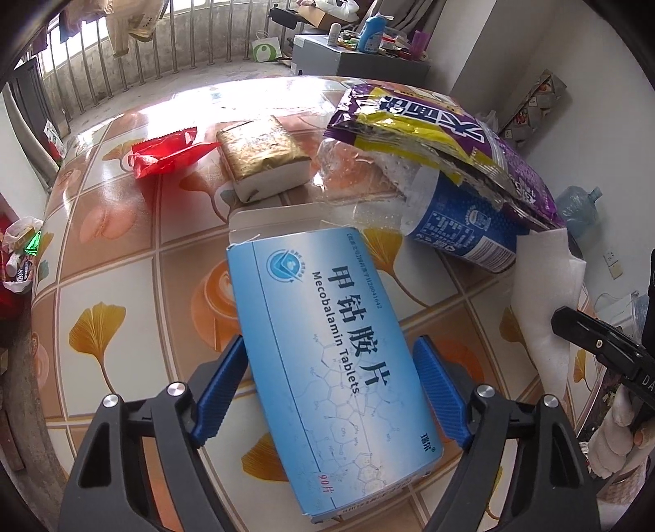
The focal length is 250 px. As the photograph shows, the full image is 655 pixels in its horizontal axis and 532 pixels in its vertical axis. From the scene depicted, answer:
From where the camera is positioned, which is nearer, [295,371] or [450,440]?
[295,371]

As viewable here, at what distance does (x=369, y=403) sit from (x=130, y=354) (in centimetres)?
13.4

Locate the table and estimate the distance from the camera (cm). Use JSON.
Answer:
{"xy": [123, 253], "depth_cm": 13.5}

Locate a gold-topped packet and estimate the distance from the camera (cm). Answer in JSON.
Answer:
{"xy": [263, 157], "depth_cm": 15.3}

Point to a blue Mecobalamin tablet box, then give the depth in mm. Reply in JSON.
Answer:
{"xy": [328, 335], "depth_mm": 102}

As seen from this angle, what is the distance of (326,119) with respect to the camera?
24.1 cm

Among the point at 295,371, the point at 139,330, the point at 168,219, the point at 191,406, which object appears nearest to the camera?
the point at 191,406

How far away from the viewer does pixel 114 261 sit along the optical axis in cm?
13.1

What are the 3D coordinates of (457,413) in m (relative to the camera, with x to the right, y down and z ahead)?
(0.044, 0.047, 0.067)

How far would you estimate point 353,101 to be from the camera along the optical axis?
4.71 inches

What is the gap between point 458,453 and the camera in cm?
11.7

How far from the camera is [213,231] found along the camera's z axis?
15.6 cm

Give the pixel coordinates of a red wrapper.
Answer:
[168, 153]

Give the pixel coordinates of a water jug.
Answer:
(579, 209)

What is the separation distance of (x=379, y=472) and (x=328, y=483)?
0.83 inches

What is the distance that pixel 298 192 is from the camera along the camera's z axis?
183 millimetres

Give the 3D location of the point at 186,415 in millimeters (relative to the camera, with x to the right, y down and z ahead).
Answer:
(-46, 45, 63)

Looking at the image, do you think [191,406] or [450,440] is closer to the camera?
[191,406]

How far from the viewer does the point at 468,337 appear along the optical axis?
155mm

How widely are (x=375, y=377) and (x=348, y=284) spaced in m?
0.04

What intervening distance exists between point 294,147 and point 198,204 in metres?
0.08

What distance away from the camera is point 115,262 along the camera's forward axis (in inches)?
5.14
